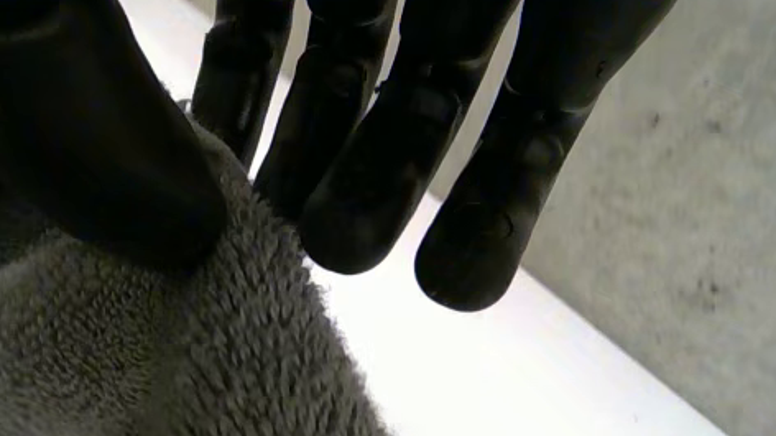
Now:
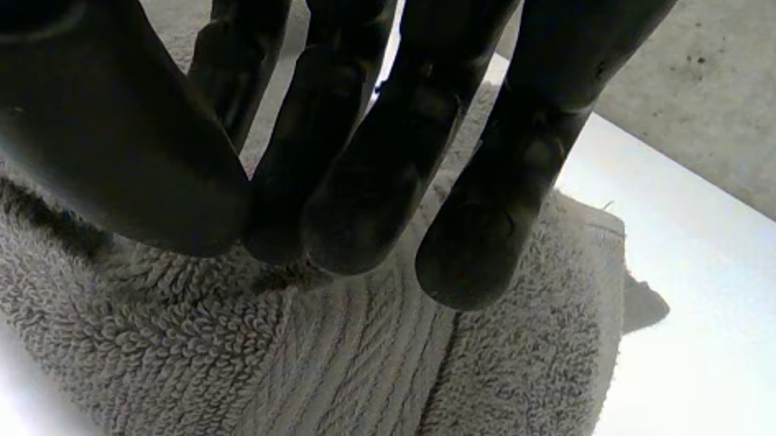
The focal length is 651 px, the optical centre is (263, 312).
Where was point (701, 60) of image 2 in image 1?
[714, 288]
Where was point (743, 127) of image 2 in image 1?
[761, 373]
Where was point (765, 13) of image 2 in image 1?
out of view
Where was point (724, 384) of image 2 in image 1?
out of view
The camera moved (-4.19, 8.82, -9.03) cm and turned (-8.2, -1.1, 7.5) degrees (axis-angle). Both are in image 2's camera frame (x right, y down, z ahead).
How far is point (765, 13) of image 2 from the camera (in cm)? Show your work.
Same point in image 1: out of view, so can't triangulate
Estimated depth ≈ 51.6 cm
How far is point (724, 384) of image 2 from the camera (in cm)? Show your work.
Same point in image 1: out of view, so can't triangulate
Estimated depth ≈ 29.5 cm
